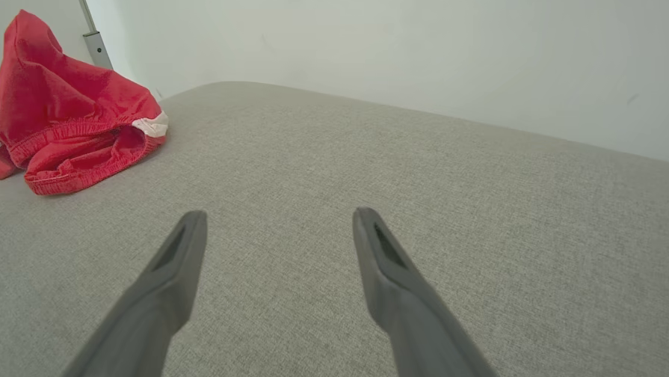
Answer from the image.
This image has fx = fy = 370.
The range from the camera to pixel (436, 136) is 0.374 m.
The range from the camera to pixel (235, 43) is 0.783 m.
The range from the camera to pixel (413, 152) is 0.344 m.
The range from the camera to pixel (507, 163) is 0.325 m.
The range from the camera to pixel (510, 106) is 0.552 m.
